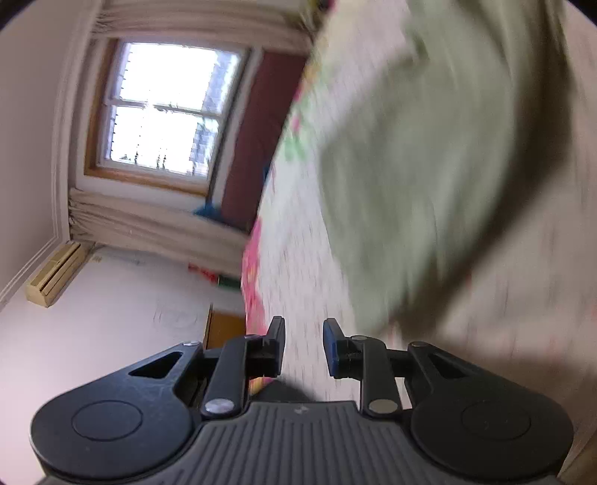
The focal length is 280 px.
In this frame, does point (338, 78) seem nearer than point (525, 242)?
No

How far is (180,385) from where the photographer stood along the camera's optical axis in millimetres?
68

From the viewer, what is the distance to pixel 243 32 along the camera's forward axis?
1.509m

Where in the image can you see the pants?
(418, 168)

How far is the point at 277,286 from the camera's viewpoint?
0.525 m

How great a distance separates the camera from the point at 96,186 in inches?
80.48

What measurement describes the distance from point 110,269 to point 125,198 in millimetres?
664

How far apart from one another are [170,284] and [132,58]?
2.177m

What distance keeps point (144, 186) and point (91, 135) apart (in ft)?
2.659

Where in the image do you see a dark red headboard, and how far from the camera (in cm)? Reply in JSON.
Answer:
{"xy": [261, 142], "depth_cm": 196.8}

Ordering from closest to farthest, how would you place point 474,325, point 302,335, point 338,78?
point 474,325
point 302,335
point 338,78

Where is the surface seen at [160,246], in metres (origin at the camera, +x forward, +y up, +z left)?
(2.248, 0.100, 1.236)

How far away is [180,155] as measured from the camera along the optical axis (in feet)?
7.440

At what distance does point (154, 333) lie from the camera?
1.778 m

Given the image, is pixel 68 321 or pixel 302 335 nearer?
pixel 302 335

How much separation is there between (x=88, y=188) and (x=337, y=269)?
109.37 inches

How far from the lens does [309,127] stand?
642mm

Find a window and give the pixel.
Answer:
(164, 112)

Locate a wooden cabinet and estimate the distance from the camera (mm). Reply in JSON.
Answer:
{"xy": [224, 330], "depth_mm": 1458}

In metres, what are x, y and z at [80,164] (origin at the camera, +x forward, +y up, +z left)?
(1.893, 0.881, 2.068)

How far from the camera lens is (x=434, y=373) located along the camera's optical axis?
0.070 meters
